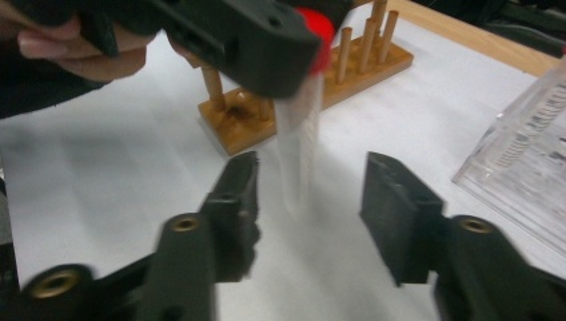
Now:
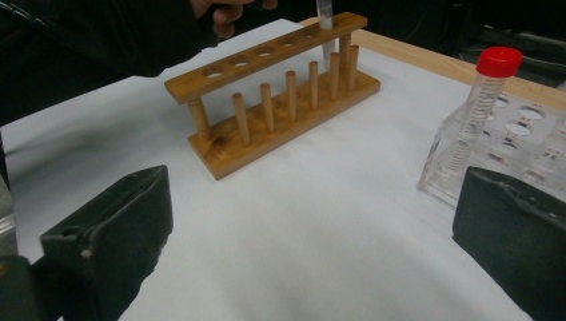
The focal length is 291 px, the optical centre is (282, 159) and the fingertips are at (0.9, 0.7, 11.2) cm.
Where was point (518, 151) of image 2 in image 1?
out of view
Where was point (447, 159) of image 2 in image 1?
[495, 153]
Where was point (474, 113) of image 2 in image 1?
[544, 104]
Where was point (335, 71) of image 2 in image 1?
[369, 40]
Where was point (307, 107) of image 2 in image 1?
[333, 80]
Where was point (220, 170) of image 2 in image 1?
[234, 145]
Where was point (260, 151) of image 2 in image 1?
[279, 127]
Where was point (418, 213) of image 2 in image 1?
[451, 208]
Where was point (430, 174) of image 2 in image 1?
[470, 167]
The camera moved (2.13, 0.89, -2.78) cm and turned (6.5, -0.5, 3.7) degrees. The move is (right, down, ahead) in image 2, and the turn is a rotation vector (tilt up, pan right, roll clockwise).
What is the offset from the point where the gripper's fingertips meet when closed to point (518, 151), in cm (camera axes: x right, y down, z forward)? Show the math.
Same point in image 1: out of view, so can't triangulate
Depth by eye ≈ 19.4 cm
Right of the camera ≈ 15.9 cm
Down from the camera ≈ -0.5 cm
From the fingertips = (right, down, depth) - fingertips = (15.9, -0.5, 19.4) - (0.9, 0.7, 11.2) = (15.0, -1.2, 8.2) cm
Between the fingers? no
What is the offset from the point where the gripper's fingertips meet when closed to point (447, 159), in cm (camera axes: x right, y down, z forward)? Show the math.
Same point in image 1: (495, 153)
Lens distortion: small
Corrected for the turn = (495, 153) rotated by (-6.5, 0.5, -3.7) degrees = (499, 172)
Disparity in x = 499 - 447 = 52 px
Pixels from centre = 499 - 282 = 217 px
Depth = (focal length * move right - pixels from centre * move ahead) / disparity = (291 * 2.13 - 217 * (-2.78)) / 52 = (619.83 - (-603.26)) / 52 = 1223.09 / 52 = 23.5 cm
Right of the camera = (x - centre x) * depth / focal length = (447 - 282) * 23.5 / 291 = 13.3 cm
Down from the camera = (y - centre y) * depth / focal length = (159 - 159) * 23.5 / 291 = 0.0 cm
From the fingertips = (right, down, depth) - fingertips = (13.3, 0.0, 23.5) - (0.9, 0.7, 11.2) = (12.4, -0.7, 12.3) cm
Between the fingers? no
